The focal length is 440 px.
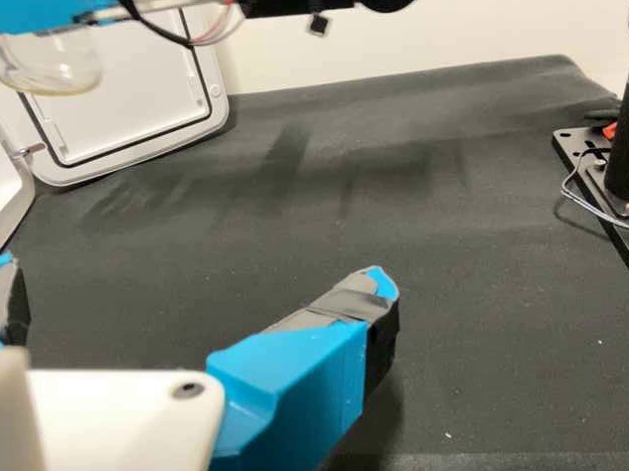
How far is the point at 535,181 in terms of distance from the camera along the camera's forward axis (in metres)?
0.39

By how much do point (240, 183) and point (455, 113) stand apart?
27.2 cm

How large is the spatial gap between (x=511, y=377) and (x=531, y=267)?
0.09 m

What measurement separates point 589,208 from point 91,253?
41.7cm

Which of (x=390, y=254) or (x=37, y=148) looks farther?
(x=37, y=148)

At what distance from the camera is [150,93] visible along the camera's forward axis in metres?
0.56

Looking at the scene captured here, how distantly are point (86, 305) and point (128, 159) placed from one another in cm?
27.1

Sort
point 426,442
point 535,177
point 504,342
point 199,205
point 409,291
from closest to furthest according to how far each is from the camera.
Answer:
1. point 426,442
2. point 504,342
3. point 409,291
4. point 535,177
5. point 199,205

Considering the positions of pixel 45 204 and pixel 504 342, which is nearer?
pixel 504 342

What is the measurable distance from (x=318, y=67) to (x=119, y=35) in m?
0.30

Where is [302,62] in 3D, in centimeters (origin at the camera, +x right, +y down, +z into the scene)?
(-1.9, -27.3, 70.4)

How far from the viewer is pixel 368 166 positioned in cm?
46.6

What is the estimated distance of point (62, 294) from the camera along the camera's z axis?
0.37m

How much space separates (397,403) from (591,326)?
118 millimetres

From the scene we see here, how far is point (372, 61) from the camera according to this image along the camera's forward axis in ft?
2.26

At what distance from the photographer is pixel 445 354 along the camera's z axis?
0.822ft

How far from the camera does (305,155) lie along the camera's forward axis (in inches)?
20.31

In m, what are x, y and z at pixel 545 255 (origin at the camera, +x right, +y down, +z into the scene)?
(0.156, 0.014, 0.305)

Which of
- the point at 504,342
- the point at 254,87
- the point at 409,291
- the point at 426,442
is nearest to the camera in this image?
the point at 426,442

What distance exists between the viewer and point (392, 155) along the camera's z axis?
47.6 cm

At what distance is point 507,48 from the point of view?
25.97 inches

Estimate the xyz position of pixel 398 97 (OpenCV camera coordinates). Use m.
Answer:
(0.117, -0.191, 0.619)

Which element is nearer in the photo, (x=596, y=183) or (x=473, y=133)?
(x=596, y=183)
